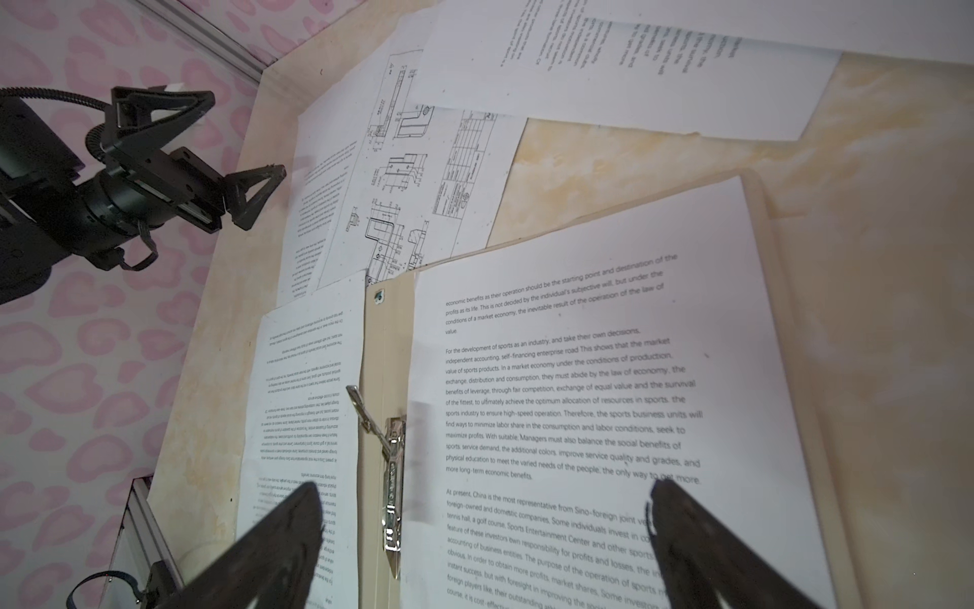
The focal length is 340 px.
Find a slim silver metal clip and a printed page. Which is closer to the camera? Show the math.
Slim silver metal clip: at (393, 438), depth ≈ 24.9 cm
Printed page: at (596, 373), depth ≈ 18.0 cm
Comparison: 18.0 < 24.9
Closer: printed page
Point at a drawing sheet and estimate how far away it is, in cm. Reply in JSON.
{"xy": [431, 170], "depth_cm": 28.8}
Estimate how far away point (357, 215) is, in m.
0.340
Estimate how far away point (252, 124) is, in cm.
58.2
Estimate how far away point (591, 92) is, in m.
0.214
